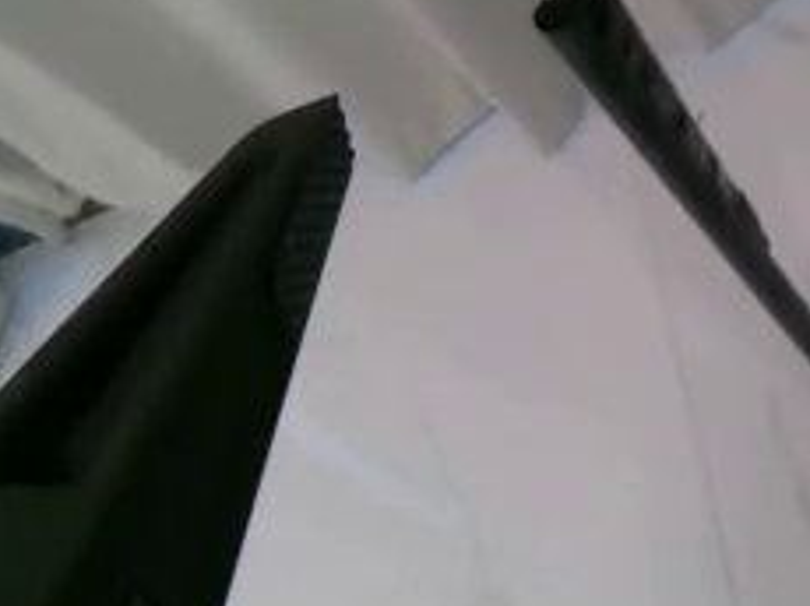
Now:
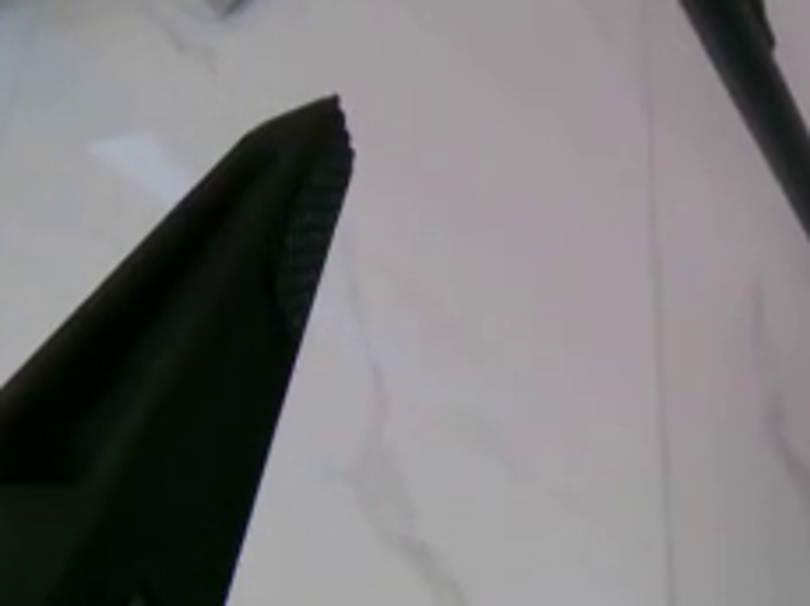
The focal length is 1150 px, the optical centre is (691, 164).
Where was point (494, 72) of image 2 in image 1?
[523, 251]
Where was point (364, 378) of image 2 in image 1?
[460, 526]
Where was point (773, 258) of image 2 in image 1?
[780, 372]
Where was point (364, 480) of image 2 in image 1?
out of view
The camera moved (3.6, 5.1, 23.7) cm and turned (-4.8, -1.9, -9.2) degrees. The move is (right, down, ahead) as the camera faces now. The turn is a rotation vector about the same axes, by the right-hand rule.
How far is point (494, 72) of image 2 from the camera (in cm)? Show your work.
Match in image 1: (523, 251)
Lens distortion: small
Corrected for the turn = (523, 251) rotated by (4.8, 1.9, 9.2) degrees = (558, 130)
Shift in x = 558 - 494 = 64 px
Pixels from centre = 558 - 691 = -133 px
Depth = (focal length * move right - pixels from centre * move ahead) / shift = (1150 * 3.6 - (-133) * 23.7) / 64 = (4140 - (-3152.1)) / 64 = 7292.1 / 64 = 113.9 cm
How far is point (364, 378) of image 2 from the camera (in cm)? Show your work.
Match in image 1: (460, 526)
Lens distortion: small
Corrected for the turn = (460, 526) rotated by (4.8, 1.9, 9.2) degrees = (458, 384)
Shift in x = 458 - 364 = 94 px
Pixels from centre = 458 - 691 = -233 px
Depth = (focal length * move right - pixels from centre * move ahead) / shift = (1150 * 3.6 - (-233) * 23.7) / 94 = (4140 - (-5522.1)) / 94 = 9662.1 / 94 = 102.8 cm
